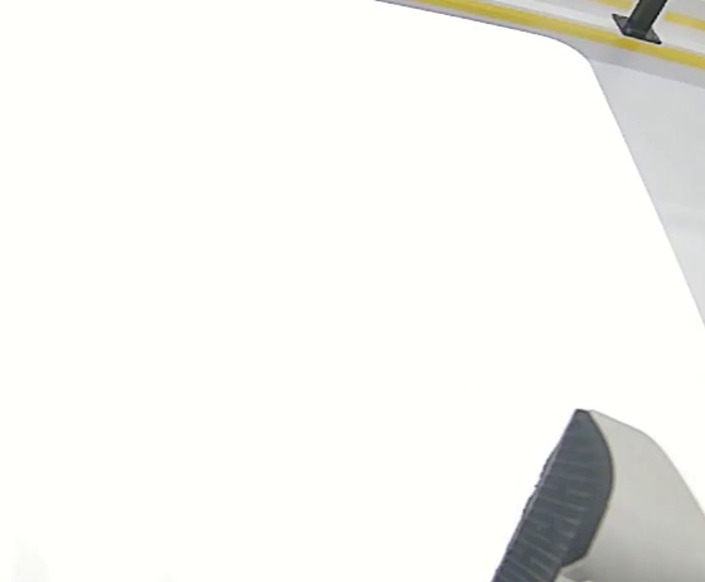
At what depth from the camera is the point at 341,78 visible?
0.402 meters

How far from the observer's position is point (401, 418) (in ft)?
0.798

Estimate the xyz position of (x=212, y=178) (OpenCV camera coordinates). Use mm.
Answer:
(-72, -56, 313)

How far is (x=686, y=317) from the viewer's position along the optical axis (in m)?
0.324

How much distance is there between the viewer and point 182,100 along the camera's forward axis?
1.152 ft

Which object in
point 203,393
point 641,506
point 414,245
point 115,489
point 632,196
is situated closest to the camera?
point 641,506

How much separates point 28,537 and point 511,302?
0.228m

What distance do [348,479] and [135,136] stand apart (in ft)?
0.695

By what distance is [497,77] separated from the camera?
45.0 centimetres

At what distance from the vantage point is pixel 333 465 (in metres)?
0.223

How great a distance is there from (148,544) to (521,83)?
38.7 cm

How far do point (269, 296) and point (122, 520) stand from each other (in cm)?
11.5

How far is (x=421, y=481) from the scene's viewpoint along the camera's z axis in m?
0.227

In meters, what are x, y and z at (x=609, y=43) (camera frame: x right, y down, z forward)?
(0.858, -0.830, 2.295)

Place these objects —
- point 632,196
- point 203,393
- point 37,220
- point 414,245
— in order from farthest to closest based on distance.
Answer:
1. point 632,196
2. point 414,245
3. point 37,220
4. point 203,393

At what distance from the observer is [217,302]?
26.1 centimetres

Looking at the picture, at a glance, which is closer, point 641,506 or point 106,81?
point 641,506

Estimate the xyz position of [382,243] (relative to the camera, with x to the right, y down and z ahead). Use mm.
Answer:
(13, -23, 310)

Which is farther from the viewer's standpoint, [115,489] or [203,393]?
[203,393]

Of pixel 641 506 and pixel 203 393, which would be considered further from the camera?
pixel 203 393

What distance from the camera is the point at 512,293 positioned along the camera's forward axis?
1.007 ft

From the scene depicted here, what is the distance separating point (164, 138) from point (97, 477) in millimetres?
193

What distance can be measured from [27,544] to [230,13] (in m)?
0.363
